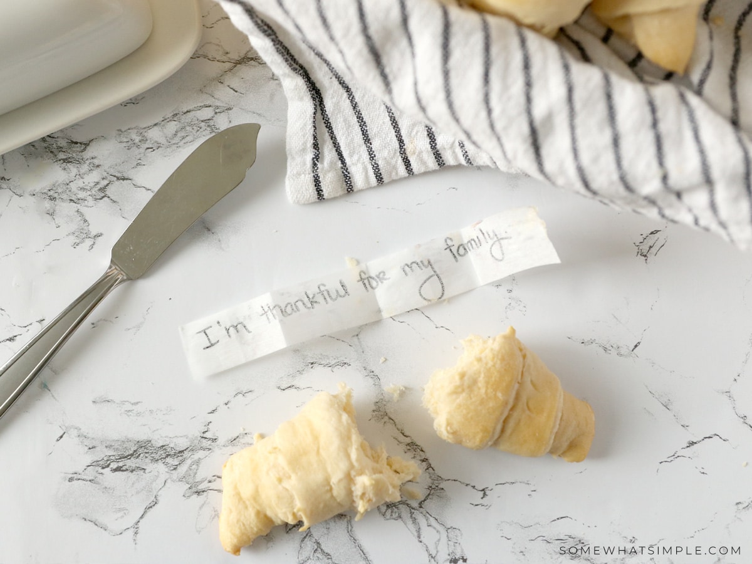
Q: Which is nearer to the camera, would you say: the spot at pixel (441,35) or the spot at pixel (343,359)?
A: the spot at pixel (441,35)
Q: How far is the pale yellow dough at (307,474) from where the picture was taken (mm)?
A: 270 mm
Q: How far off is the handwritten note at (369,292) from whoever took this picture (mm)?
A: 301 mm
